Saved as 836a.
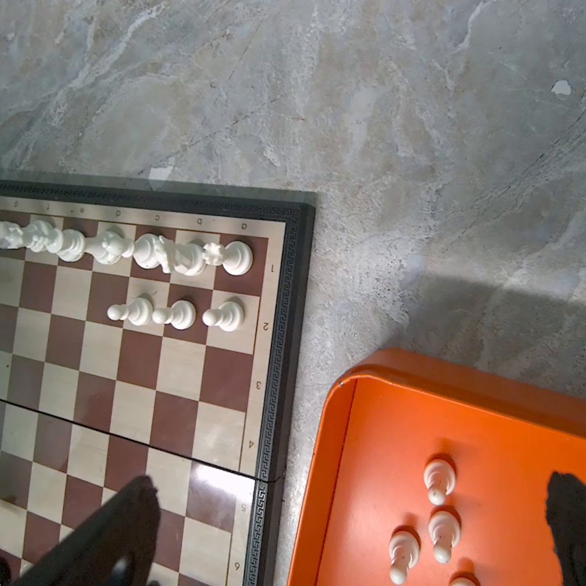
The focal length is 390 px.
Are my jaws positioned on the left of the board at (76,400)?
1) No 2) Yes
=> 1) No
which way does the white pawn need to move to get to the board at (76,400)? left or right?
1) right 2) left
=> 2) left
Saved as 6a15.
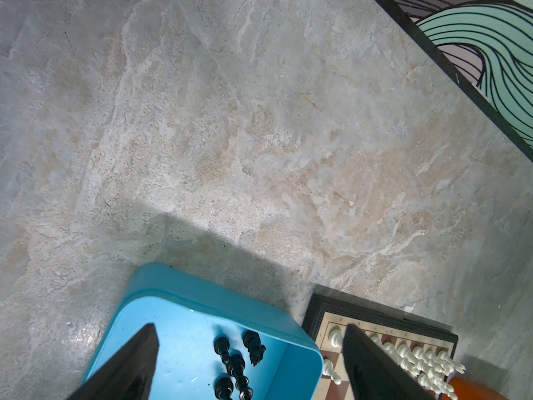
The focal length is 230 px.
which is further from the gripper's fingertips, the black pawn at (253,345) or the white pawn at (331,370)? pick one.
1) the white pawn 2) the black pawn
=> 1) the white pawn
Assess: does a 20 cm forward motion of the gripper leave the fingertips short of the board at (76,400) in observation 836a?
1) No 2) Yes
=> 1) No
